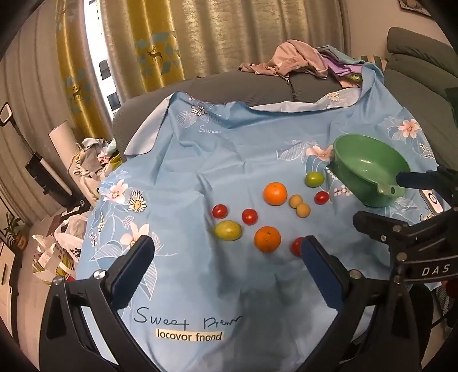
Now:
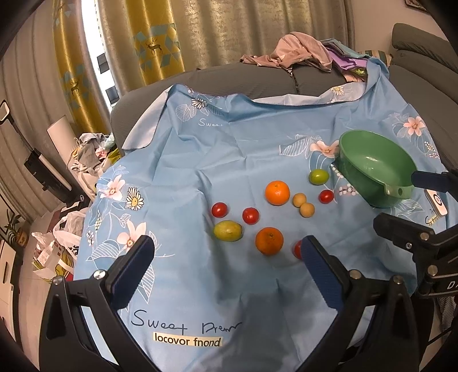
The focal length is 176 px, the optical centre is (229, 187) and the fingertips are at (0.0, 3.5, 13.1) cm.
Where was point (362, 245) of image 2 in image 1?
[354, 243]
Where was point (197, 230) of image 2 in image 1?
[199, 230]
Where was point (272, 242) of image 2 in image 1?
[270, 240]
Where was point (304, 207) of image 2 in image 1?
[300, 207]
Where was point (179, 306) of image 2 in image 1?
[181, 302]
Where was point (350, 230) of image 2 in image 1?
[344, 229]
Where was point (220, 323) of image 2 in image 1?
[221, 317]
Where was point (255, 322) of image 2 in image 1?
[255, 315]
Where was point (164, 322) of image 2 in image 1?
[166, 318]
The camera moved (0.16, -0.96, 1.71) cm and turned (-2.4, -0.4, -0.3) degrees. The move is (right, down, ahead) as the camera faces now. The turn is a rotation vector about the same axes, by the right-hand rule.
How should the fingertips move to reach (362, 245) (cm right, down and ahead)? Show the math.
Same point in image 1: (354, 243)
Lens distortion: too large to triangulate
Depth by eye ≈ 19.3 cm
Right of the camera ≈ 19.6 cm
Down from the camera ≈ 8.6 cm
From the fingertips = (right, down, depth) - fingertips = (19.6, 8.6, 19.3) - (0.0, 3.5, 13.1) = (19.6, 5.1, 6.2) cm
Between the fingers? no
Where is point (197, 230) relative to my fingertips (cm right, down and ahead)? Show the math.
Same point in image 1: (199, 230)
Lens distortion: small
Corrected for the turn = (199, 230) rotated by (2.4, 0.4, 0.3) degrees = (200, 222)
Parallax in y = 222 - 230 = -8 px, too small to triangulate
Depth by eye ≈ 27.2 cm
Right of the camera ≈ -5.1 cm
Down from the camera ≈ 7.0 cm
From the fingertips = (right, down, depth) - fingertips = (-5.1, 7.0, 27.2) - (0.0, 3.5, 13.1) = (-5.1, 3.5, 14.1) cm
Between the fingers? no
